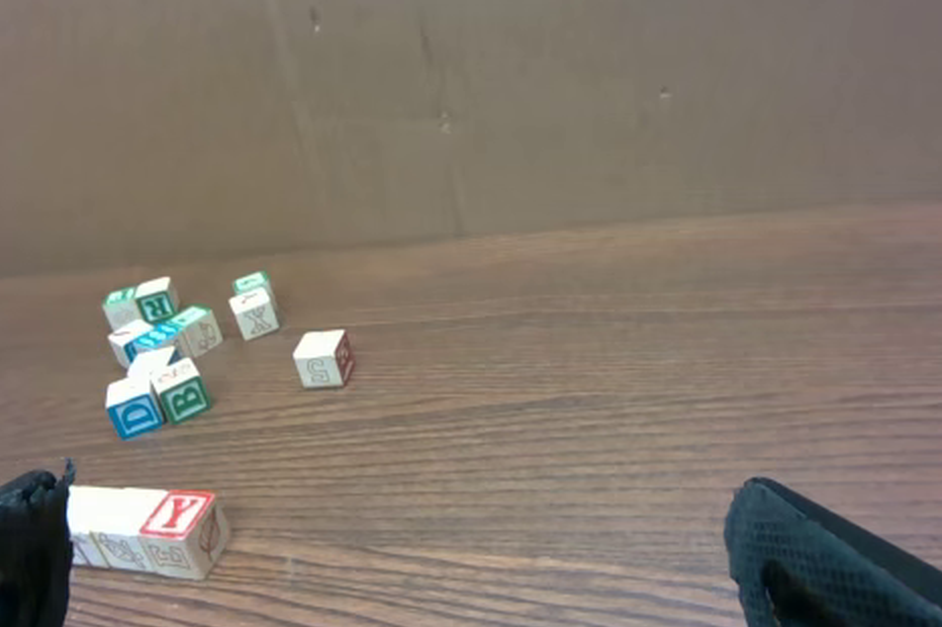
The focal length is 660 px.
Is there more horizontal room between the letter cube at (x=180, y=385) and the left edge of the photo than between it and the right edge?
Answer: no
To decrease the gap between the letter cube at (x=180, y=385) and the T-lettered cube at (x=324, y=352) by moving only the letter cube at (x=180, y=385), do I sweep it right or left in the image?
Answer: right
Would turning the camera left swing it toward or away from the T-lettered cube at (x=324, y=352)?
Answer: toward
